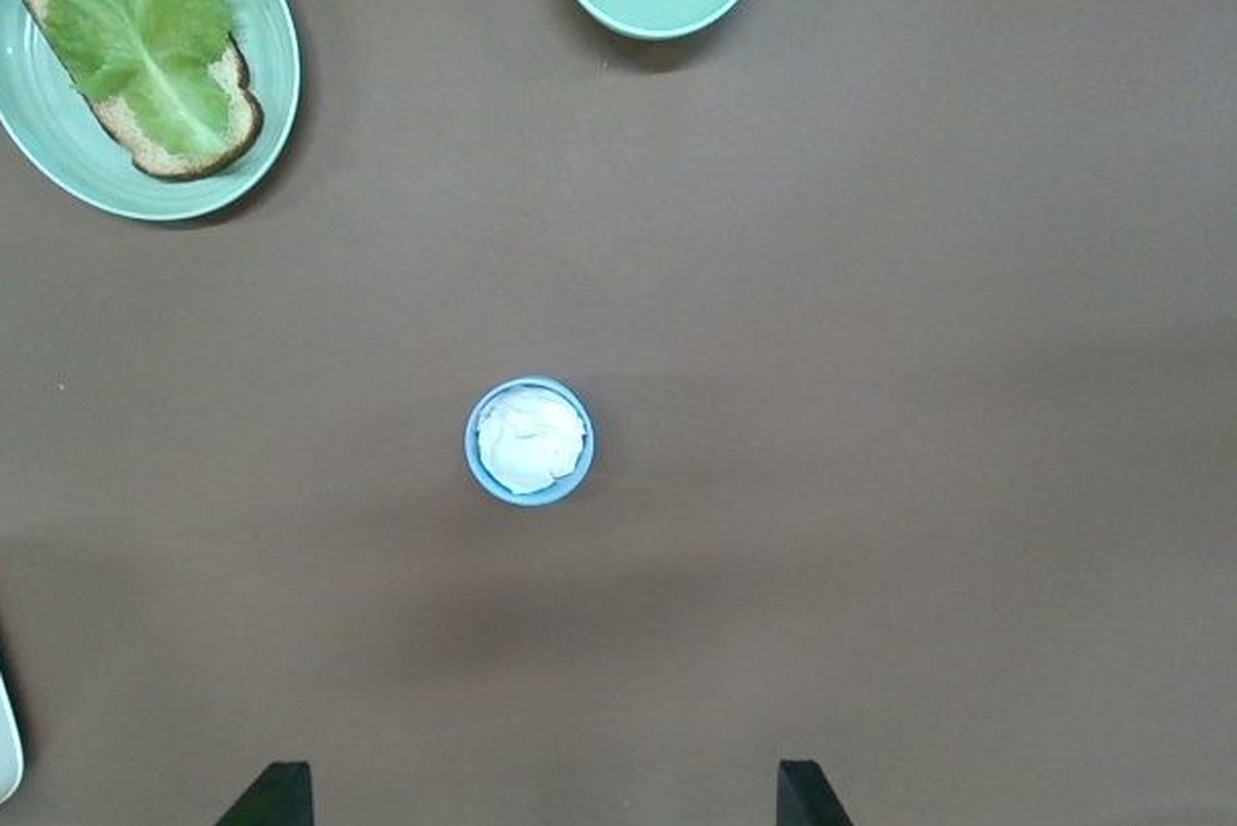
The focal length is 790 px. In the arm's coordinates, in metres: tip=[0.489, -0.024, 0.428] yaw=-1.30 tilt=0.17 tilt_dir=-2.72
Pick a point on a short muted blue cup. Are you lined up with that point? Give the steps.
Short muted blue cup: at (575, 476)
Spot straight below the gripper: (565, 433)
Error right in the picture ≈ 0.006 m
Error up in the picture ≈ -0.024 m
Picture right, in the arm's axes = (cos(yaw), sin(yaw)) = (cos(-1.30), sin(-1.30)) = (0.267, -0.964)
Picture up, in the arm's axes = (-sin(yaw), cos(yaw)) = (0.964, 0.267)
Move = error right × picture right + error up × picture up = 0.006 × (0.267, -0.964) + (-0.024) × (0.964, 0.267) = (-0.022, -0.012) m
Goal = tip + move = (0.489, -0.024) + (-0.022, -0.012) = (0.467, -0.036) m
Length of the move = √((-0.022)² + (-0.012)²) = 0.025 m
Lined up (within 0.02 m)? 0.025 ≥ 0.02, so no
